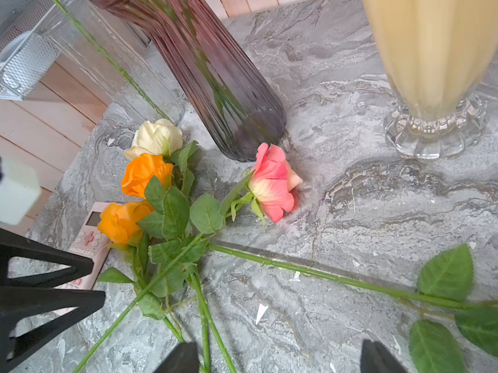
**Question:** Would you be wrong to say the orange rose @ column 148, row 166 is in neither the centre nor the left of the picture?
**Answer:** yes

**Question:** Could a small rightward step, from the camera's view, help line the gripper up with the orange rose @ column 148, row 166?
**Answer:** no

